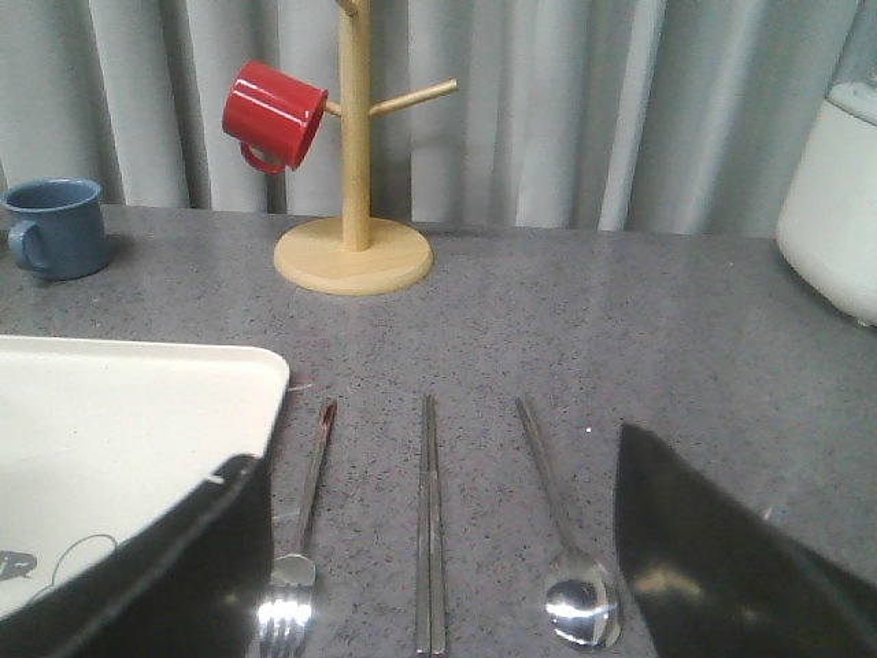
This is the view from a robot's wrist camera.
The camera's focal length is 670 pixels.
What would it take, sideways and vertically, for the arm to point at the spoon located at (x=583, y=606)? A rough figure will do. 69 millimeters right and 181 millimeters down to line up with the spoon located at (x=583, y=606).
For alignment with the white plate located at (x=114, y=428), what lateral step should the arm take? A rough figure will do. Roughly 202 millimeters left for the white plate.
How far is the spoon located at (x=583, y=606) from where the picture was taken? A rough figure will do. Roughly 333 millimeters.
If we only count the gripper's forward direction, how far is the white plate from the fingertips? A rough figure will do. Roughly 268 millimeters.
